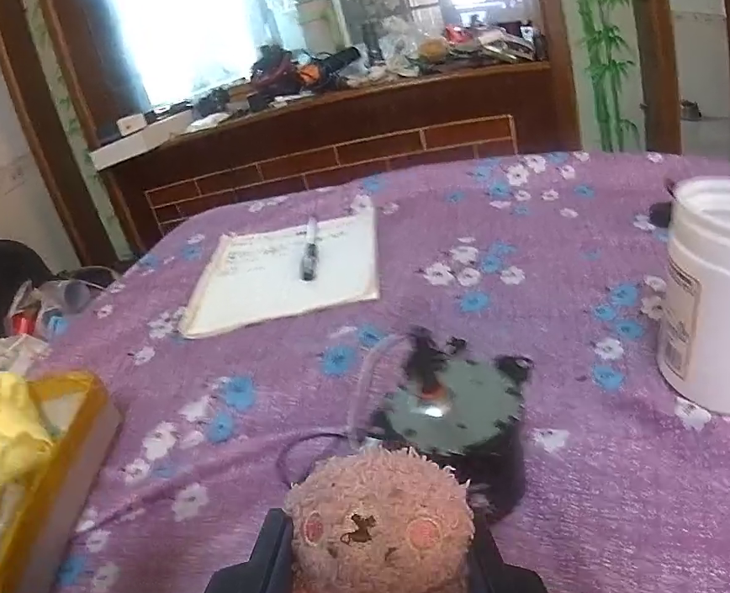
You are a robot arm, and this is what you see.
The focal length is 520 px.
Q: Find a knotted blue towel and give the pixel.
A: Knotted blue towel not found.
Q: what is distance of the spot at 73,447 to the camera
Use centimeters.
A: 27.5 cm.
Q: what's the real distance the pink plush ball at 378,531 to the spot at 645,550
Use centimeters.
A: 14.9 cm.
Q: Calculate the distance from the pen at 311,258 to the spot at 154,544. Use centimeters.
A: 30.1 cm.
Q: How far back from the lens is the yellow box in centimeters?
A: 23.1 cm.
